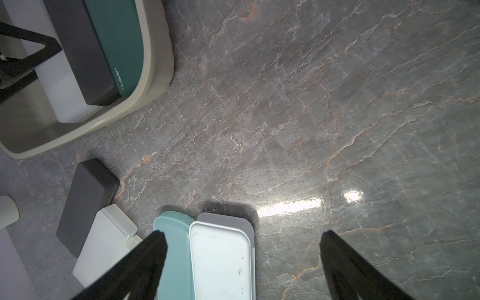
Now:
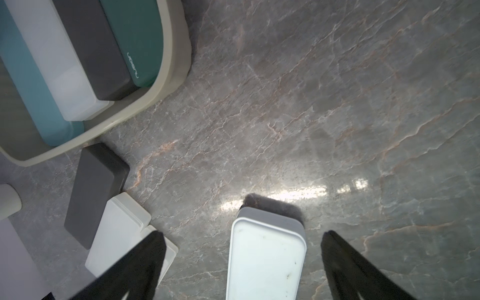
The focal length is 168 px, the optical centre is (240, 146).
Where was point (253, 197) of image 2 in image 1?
[222, 203]
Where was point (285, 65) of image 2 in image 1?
[241, 87]
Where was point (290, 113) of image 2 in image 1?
[248, 127]
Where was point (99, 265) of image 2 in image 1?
[86, 275]
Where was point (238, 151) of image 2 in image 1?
[207, 162]
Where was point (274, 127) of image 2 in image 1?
[236, 139]
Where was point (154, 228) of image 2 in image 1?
[138, 237]
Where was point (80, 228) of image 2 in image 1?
[69, 236]
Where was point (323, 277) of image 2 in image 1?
[289, 281]
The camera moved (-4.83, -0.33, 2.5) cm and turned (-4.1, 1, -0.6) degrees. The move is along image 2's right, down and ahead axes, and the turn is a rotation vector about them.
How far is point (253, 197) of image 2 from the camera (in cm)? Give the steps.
In image 1: (222, 203)
Lens distortion: small
Without the rotation = (222, 203) rotated by (4.1, -1, 0.6) degrees = (219, 190)
Parallax in x = 219 - 253 = -34 px
Pixels from centre = 219 - 240 = -21 px
Depth = (focal length * move right - pixels from centre * move ahead) / parallax = (168 * (-4.83) - (-21) * 2.5) / (-34) = (-811.44 - (-52.5)) / (-34) = -758.94 / (-34) = 22.3 cm
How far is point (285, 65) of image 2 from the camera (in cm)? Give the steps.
In image 1: (241, 87)
Lens distortion: small, but non-square pixels can throw off triangulation
Estimated depth: about 17.5 cm
